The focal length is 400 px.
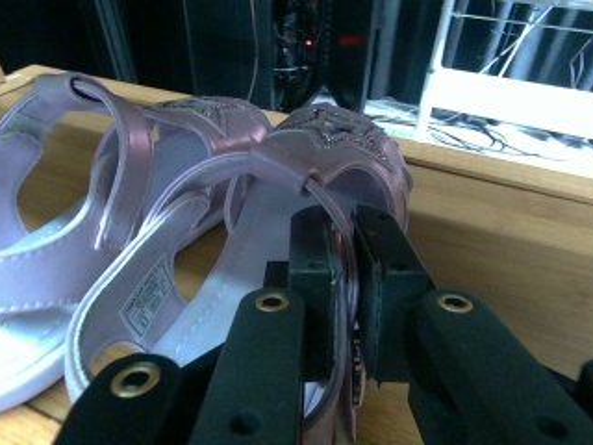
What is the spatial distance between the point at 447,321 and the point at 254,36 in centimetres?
163.7

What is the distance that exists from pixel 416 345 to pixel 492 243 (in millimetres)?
132

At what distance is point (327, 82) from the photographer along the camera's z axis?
2.165 meters

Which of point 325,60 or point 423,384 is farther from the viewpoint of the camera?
point 325,60

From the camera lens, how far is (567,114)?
1.500 metres

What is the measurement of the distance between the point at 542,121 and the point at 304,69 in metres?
1.105

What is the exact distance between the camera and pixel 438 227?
19.3 cm

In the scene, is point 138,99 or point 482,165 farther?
point 138,99

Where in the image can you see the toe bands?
(334, 130)

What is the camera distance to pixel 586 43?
1674 mm

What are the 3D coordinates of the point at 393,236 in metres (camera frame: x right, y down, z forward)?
(0.022, 0.003, 0.090)

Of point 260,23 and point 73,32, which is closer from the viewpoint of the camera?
point 73,32

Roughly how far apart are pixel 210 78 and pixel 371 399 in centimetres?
167.9

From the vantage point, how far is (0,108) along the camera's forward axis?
0.910 ft

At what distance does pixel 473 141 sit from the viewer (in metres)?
1.818

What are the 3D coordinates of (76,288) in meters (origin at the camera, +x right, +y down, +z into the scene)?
(-0.049, 0.015, 0.090)

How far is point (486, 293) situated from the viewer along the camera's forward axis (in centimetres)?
16.2

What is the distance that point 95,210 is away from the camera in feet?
0.361
